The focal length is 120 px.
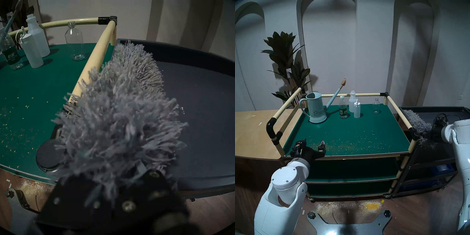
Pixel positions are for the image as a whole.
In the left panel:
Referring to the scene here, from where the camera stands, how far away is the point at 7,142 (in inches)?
8.69

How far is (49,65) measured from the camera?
413 mm

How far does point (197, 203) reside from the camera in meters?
0.762

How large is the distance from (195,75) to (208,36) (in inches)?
62.19

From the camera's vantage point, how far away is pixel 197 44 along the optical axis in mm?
1358

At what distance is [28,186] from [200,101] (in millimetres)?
1223

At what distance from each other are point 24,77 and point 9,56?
12.3 cm

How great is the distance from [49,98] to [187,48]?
422 mm

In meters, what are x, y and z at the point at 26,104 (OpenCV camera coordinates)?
(-0.257, -0.037, 0.291)

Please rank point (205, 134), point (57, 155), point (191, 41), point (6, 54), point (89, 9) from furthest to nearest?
point (191, 41) > point (89, 9) > point (6, 54) > point (205, 134) > point (57, 155)

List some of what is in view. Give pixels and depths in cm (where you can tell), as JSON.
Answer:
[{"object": "black cart", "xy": [217, 101], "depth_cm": 25.7}, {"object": "duster", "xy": [120, 115]}]

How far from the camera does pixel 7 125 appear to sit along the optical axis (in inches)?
9.72

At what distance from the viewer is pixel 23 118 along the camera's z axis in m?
0.263

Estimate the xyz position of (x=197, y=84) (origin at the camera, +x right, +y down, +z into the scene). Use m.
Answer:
(0.214, -0.086, 0.288)

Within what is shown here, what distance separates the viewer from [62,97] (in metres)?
0.308

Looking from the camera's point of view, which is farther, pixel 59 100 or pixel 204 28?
pixel 204 28

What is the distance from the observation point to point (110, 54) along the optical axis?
0.458 meters

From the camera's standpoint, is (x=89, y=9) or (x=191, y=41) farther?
(x=191, y=41)
